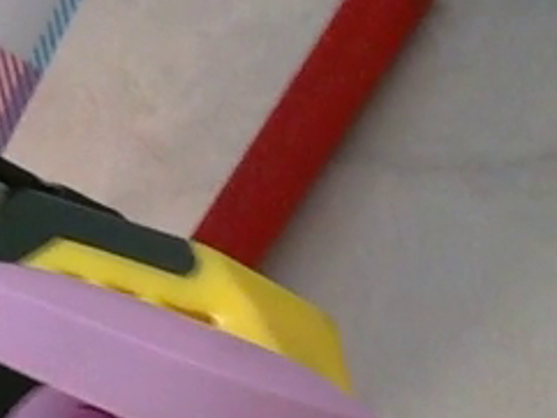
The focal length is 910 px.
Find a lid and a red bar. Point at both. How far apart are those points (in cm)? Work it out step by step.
Lid: at (135, 363), depth ~ 9.3 cm
Red bar: at (308, 109), depth ~ 46.3 cm
Offset in the image plane ~ 13.2 cm
Depth offset = 46.3 - 9.3 = 37.0 cm
Straight-line distance = sqrt(offset in the image plane**2 + depth offset**2) = sqrt(13.2**2 + 37.0**2) = 39.3 cm
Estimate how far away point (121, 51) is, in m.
0.666
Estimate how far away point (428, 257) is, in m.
0.423
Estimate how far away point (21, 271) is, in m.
0.115
